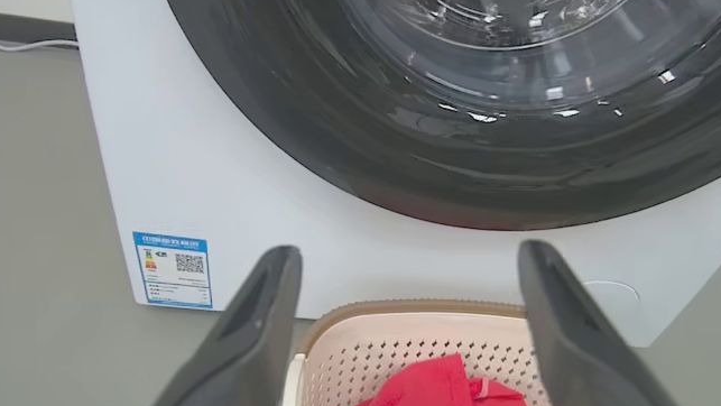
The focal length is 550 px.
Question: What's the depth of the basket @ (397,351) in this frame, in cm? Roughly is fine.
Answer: 53cm.

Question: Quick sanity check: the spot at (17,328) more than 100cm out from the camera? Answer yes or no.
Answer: No

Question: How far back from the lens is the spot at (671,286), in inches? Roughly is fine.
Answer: It's about 23in away.

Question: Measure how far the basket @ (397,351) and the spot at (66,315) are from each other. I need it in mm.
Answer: Just about 377mm.

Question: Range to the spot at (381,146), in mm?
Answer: About 420mm.

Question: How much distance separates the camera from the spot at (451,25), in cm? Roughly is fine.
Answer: Its depth is about 41cm.

